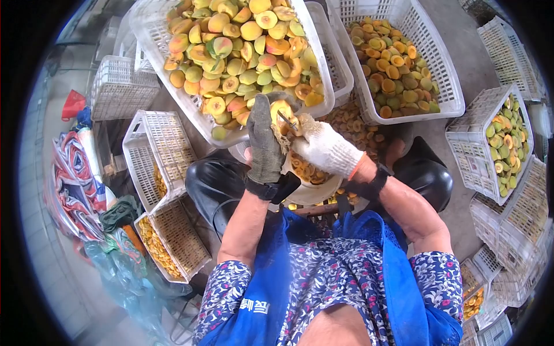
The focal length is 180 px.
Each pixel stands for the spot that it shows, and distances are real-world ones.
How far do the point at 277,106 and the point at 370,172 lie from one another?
7.11 inches

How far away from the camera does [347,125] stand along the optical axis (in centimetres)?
62.6

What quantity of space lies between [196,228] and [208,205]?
796mm

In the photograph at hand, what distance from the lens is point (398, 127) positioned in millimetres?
600

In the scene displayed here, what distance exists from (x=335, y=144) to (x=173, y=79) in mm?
404

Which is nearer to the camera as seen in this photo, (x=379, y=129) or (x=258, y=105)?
(x=258, y=105)

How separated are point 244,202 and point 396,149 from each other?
588mm

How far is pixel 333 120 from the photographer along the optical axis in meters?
0.644

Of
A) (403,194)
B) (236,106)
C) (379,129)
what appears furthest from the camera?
(379,129)

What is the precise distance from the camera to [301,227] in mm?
392

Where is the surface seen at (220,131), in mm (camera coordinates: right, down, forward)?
(-192, -132, 454)

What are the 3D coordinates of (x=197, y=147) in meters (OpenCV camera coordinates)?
(-0.526, -0.180, 0.914)

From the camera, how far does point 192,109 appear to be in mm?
384

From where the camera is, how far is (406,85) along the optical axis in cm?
42.1

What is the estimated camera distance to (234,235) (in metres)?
0.312

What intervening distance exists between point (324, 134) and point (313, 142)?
0.073 feet

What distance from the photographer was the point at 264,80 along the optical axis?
1.265 ft

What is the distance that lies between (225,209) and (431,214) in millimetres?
432

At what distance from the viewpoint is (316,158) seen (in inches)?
10.70

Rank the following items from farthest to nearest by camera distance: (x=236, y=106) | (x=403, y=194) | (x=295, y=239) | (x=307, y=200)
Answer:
(x=307, y=200) → (x=236, y=106) → (x=295, y=239) → (x=403, y=194)

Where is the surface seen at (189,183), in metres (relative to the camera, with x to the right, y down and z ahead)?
(-0.247, 0.012, 0.389)

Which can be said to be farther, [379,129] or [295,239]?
[379,129]
